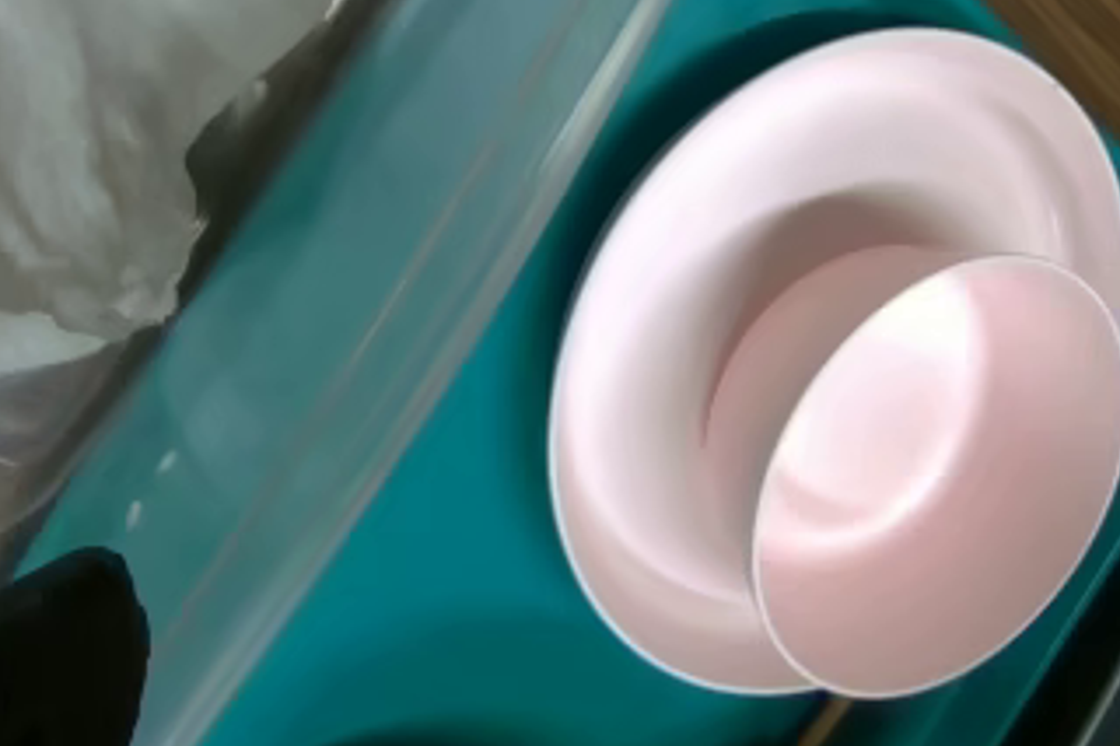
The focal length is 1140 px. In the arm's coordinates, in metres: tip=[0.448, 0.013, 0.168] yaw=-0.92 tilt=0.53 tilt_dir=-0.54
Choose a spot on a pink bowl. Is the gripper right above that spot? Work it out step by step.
Pink bowl: at (946, 460)
Going straight down, the gripper lands at: (444, 346)
Error right in the picture: about 0.180 m
Error up in the picture: about -0.104 m
Picture right, in the arm's axes = (cos(yaw), sin(yaw)) = (cos(-0.92), sin(-0.92)) = (0.606, -0.796)
Picture up, in the arm's axes = (-sin(yaw), cos(yaw)) = (0.796, 0.606)
Move = error right * picture right + error up * picture up = 0.180 * (0.606, -0.796) + (-0.104) * (0.796, 0.606) = (0.026, -0.206) m
New position = tip + move = (0.448, 0.013) + (0.026, -0.206) = (0.474, -0.193) m
Distance to move = sqrt(0.026^2 + (-0.206)^2) = 0.208 m
Lined up (within 0.02 m)? 0.208 >= 0.02, so no
